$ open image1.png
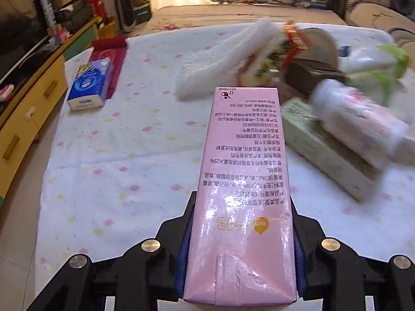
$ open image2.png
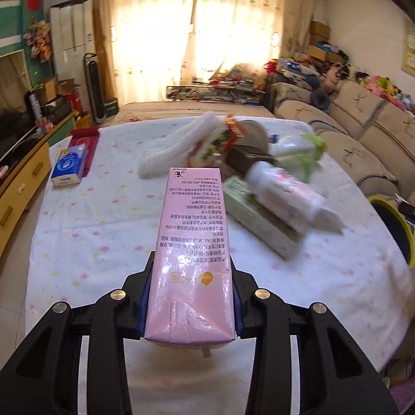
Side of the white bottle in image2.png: right.
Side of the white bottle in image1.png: right.
